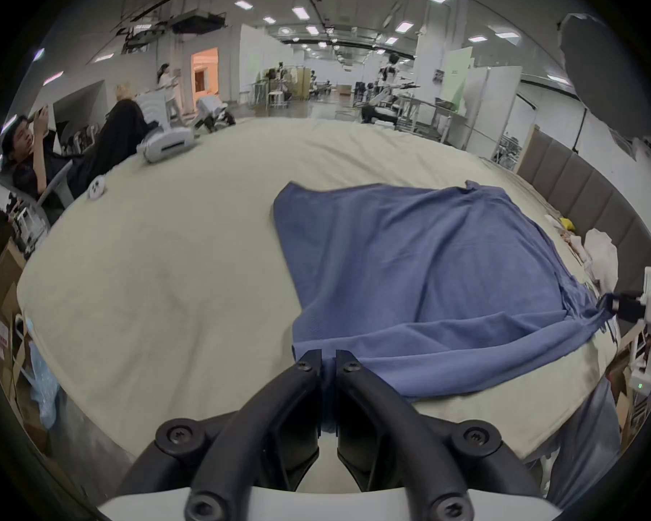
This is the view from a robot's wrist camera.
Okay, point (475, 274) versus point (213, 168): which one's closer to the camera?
point (475, 274)

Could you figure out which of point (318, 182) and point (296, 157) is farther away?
point (296, 157)

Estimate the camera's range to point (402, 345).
14.3 centimetres

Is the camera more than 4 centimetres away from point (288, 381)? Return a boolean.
true

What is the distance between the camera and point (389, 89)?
277.2 centimetres

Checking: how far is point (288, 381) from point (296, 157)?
44.3 centimetres

